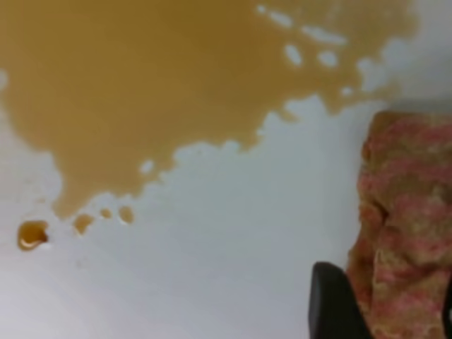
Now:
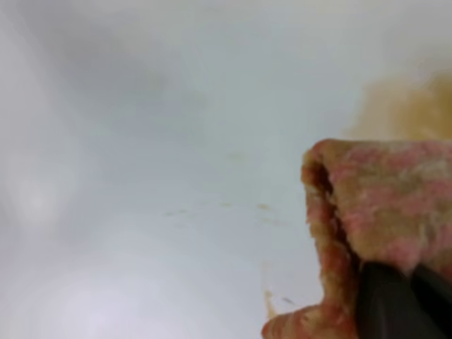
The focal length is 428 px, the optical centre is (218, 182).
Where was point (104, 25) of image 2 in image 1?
out of view
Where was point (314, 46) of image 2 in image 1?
out of view
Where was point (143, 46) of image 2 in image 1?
out of view
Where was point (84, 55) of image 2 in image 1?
out of view
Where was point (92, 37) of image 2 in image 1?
out of view
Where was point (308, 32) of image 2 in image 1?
out of view
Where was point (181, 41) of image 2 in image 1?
out of view
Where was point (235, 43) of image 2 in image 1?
out of view
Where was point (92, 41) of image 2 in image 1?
out of view
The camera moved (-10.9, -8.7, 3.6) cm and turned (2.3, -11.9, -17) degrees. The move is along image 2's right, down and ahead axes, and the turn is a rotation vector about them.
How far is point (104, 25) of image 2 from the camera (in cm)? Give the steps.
In image 1: out of view, so can't triangulate
Depth ≈ 20.2 cm
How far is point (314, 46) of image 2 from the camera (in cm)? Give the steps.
In image 1: out of view, so can't triangulate
Depth ≈ 20.0 cm
